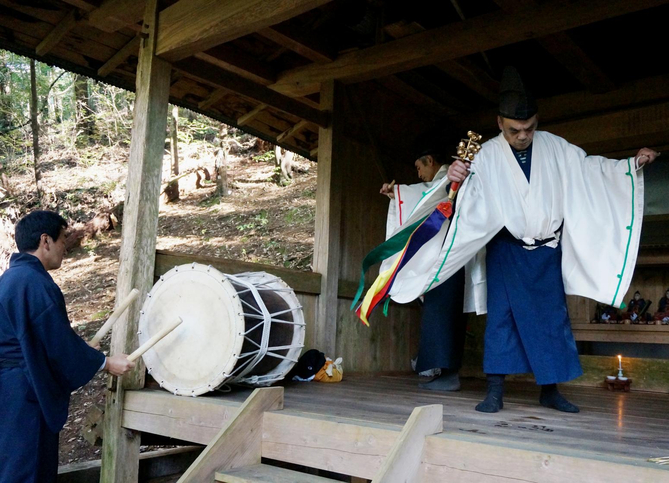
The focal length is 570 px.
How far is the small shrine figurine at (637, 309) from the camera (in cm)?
430.5
